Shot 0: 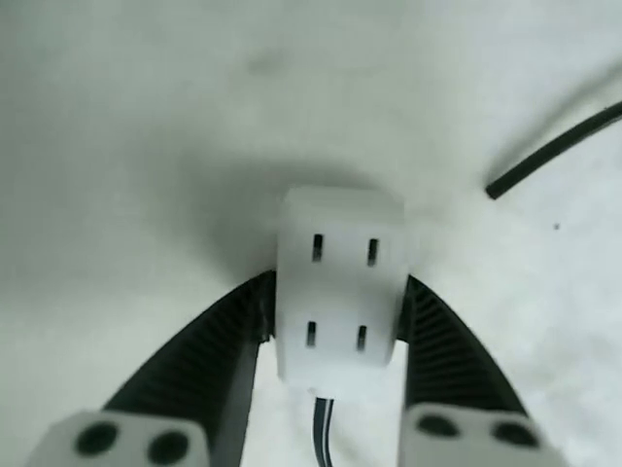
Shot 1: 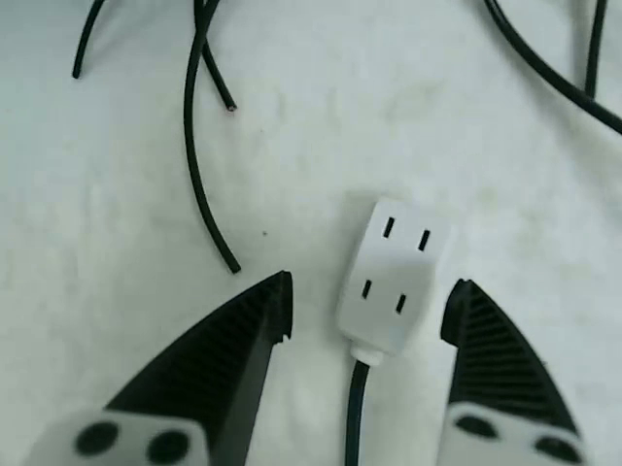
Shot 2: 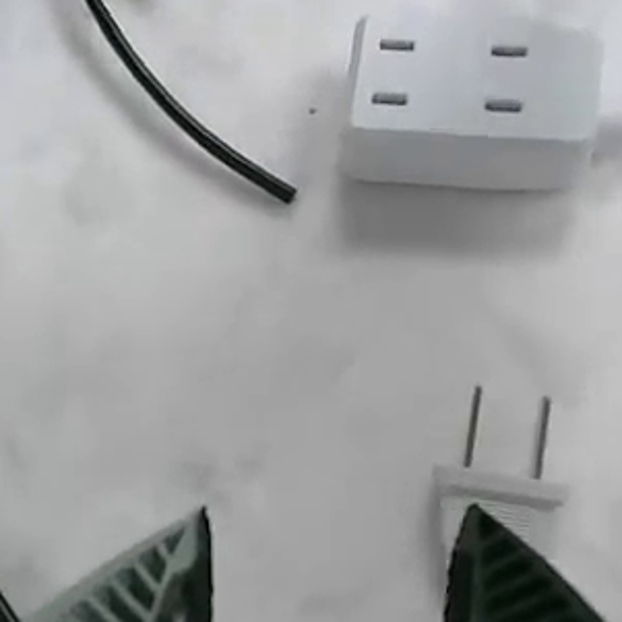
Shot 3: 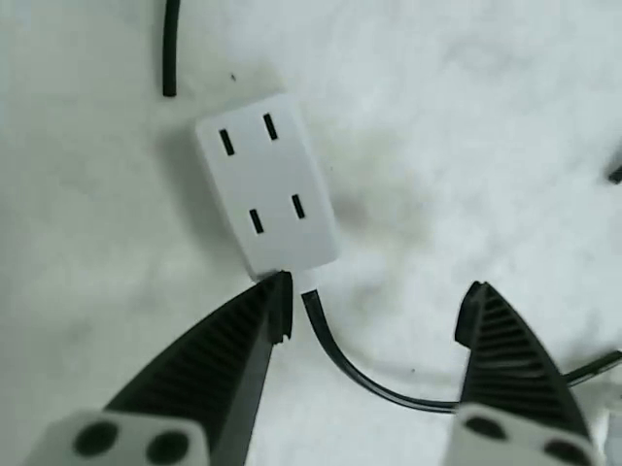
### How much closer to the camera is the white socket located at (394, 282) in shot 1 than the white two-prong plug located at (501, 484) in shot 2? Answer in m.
0.030 m.

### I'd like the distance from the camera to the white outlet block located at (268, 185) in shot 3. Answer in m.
0.116 m.

